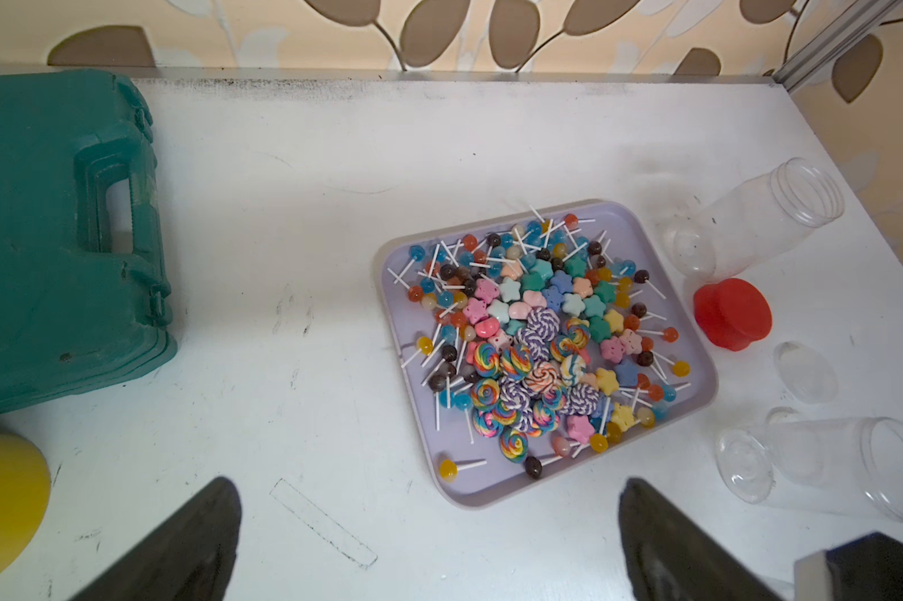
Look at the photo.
**Question:** What's the spacing between the jaw tips and the yellow tape roll at [8, 467]? Tell me briefly.
**Answer:** Looks like 295 mm.

**Question:** To get my fingers lined up with the lilac tray at [487, 484], which way and how far do I move sideways? Tell me briefly.
**Answer:** Looks like 46 mm right.

**Question:** Tell me which way, left or right, the TCP should go for the green case at [24, 316]. Tell me briefly.
**Answer:** Left, I think.

**Question:** My fingers vs the jar at [787, 202]: how far apart, left to right? Tell me briefly.
**Answer:** 316 mm right, roughly.

